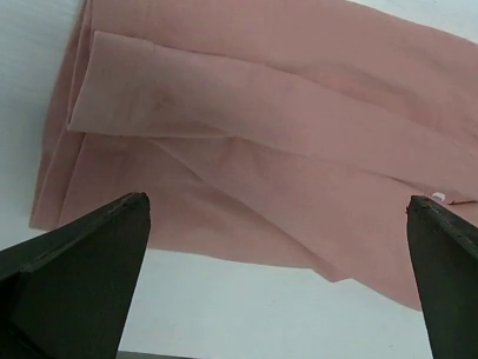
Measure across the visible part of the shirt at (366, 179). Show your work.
Physical size ~ 18.3 cm
Opposite edges: (346, 277), (401, 21)
Apparent size = sqrt((401 - 346)**2 + (277 - 21)**2) = 262 px
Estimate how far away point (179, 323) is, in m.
0.342
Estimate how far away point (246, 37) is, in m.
0.263
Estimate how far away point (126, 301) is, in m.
0.130
